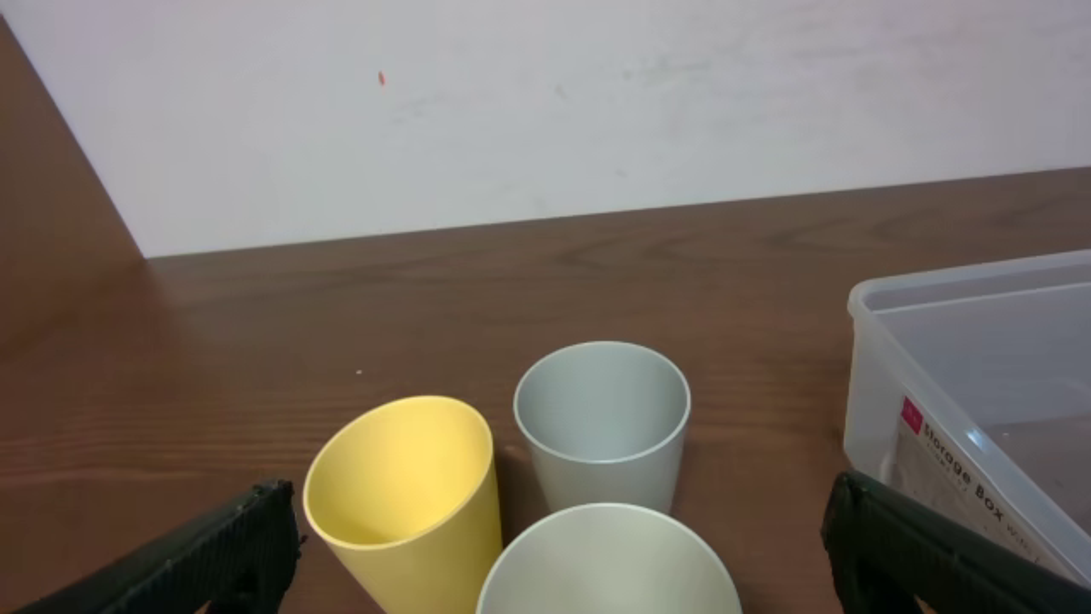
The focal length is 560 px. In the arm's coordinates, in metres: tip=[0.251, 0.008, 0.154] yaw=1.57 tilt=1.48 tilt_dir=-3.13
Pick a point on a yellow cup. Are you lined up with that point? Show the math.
Yellow cup: pixel (399, 488)
Where the gripper would land, going straight down: below the picture
Offset right in the picture ~ -0.088 m
Offset up in the picture ~ 0.120 m
Picture right, in the arm's axes = (cos(yaw), sin(yaw)) = (cos(1.57), sin(1.57)) = (0.001, 1.000)
Picture up, in the arm's axes = (-sin(yaw), cos(yaw)) = (-1.000, 0.001)
Move = offset right * picture right + offset up * picture up = -0.088 * (0.001, 1.000) + 0.120 * (-1.000, 0.001) = (-0.120, -0.088) m
Target = tip + move = (0.251, 0.008) + (-0.120, -0.088) = (0.131, -0.080) m
Distance to move = sqrt((-0.120)**2 + (-0.088)**2) = 0.149 m
Lined up (within 0.02 m)? 0.149 >= 0.02, so no
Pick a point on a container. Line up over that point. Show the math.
Container: pixel (967, 423)
Where the gripper would land, going straight down: below the picture
Offset right in the picture ~ 0.138 m
Offset up in the picture ~ 0.079 m
Picture right, in the arm's axes = (cos(yaw), sin(yaw)) = (cos(1.57), sin(1.57)) = (0.001, 1.000)
Picture up, in the arm's axes = (-sin(yaw), cos(yaw)) = (-1.000, 0.001)
Move = offset right * picture right + offset up * picture up = 0.138 * (0.001, 1.000) + 0.079 * (-1.000, 0.001) = (-0.079, 0.138) m
Target = tip + move = (0.251, 0.008) + (-0.079, 0.138) = (0.172, 0.146) m
Distance to move = sqrt((-0.079)**2 + 0.138**2) = 0.159 m
Lined up to begin with (within 0.02 m)? 0.159 >= 0.02, so no
